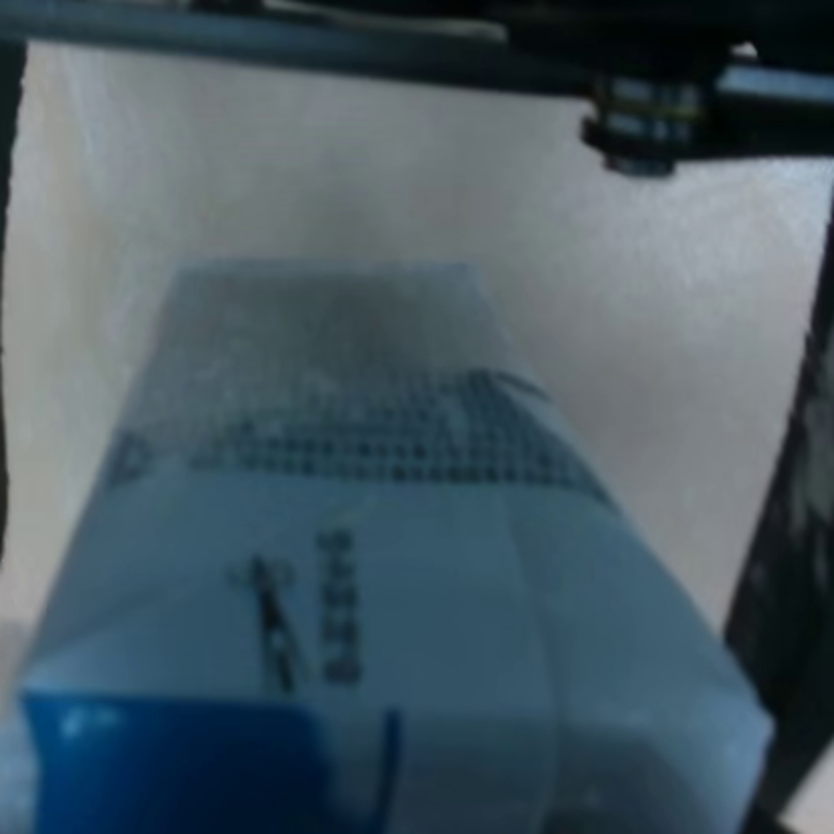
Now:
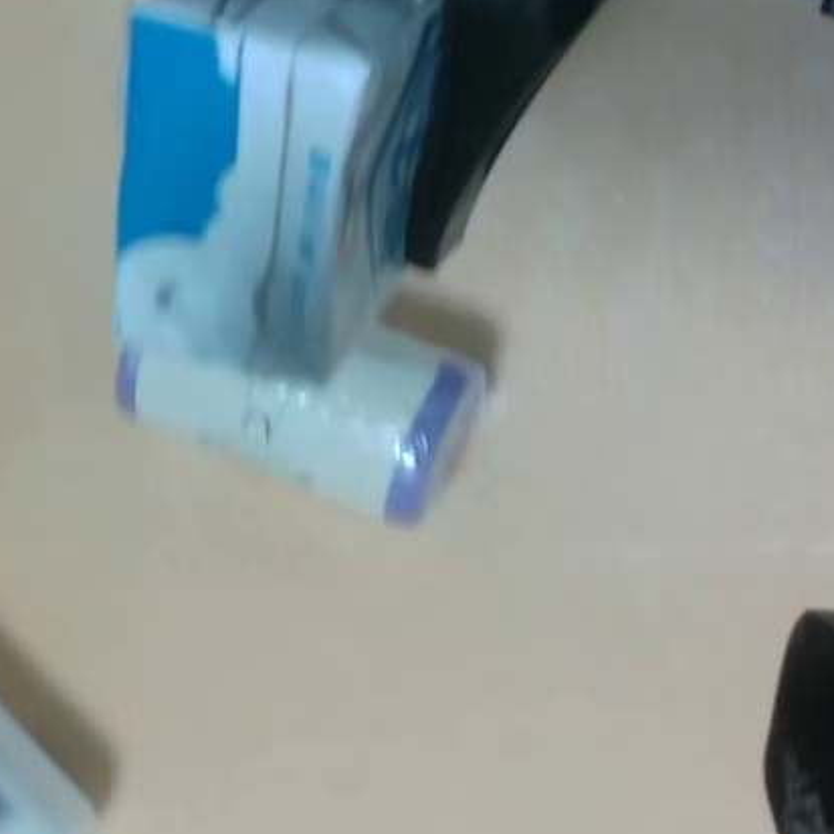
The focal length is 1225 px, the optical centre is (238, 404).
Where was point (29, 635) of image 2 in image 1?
out of view
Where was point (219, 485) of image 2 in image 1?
out of view
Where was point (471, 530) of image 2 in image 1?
out of view
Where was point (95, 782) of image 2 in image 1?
out of view
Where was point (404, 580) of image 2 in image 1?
out of view
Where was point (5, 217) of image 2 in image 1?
out of view
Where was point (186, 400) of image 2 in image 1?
out of view
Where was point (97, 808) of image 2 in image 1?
out of view
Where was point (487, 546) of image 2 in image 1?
out of view
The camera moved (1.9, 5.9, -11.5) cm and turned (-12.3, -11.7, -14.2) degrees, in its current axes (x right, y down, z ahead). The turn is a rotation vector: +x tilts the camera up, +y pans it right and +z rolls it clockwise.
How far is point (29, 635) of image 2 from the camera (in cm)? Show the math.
In image 1: out of view, so can't triangulate
Estimated depth: about 45.3 cm
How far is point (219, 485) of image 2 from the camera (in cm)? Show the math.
In image 1: out of view, so can't triangulate
Estimated depth: about 43.9 cm
